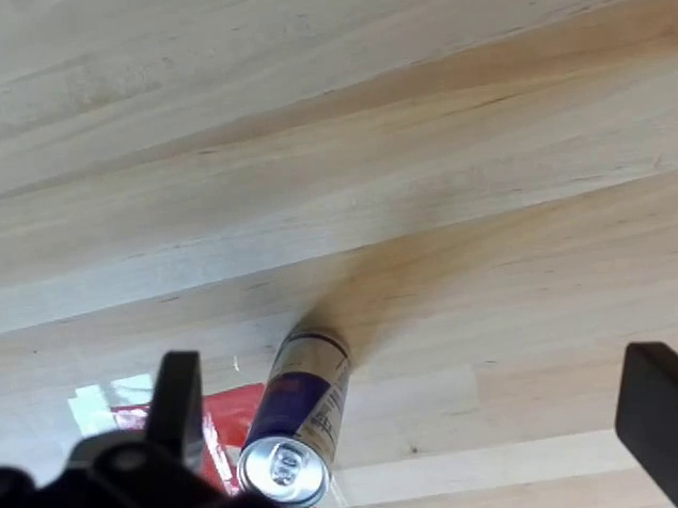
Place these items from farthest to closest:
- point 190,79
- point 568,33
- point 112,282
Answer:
point 112,282 > point 190,79 > point 568,33

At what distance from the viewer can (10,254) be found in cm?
54.3

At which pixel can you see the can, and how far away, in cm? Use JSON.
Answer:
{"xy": [299, 416], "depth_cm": 43.4}

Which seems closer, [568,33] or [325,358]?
[568,33]

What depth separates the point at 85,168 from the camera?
0.514 m

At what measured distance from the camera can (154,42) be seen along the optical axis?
0.480 metres

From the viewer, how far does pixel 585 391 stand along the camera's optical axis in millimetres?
534

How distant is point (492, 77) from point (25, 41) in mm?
291

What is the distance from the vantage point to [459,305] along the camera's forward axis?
52.1cm

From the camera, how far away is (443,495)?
0.577 m

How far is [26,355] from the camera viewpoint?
574 millimetres

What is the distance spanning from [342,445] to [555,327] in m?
0.174

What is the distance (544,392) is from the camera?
0.537 metres

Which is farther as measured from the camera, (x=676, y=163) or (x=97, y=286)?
(x=97, y=286)

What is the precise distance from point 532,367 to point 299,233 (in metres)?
0.179

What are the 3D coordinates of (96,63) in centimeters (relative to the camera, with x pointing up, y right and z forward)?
(12.1, -15.4, 48.8)

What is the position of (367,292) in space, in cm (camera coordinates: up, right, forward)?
(-2.6, 1.8, 52.5)

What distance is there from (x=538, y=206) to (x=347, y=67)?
0.472 ft
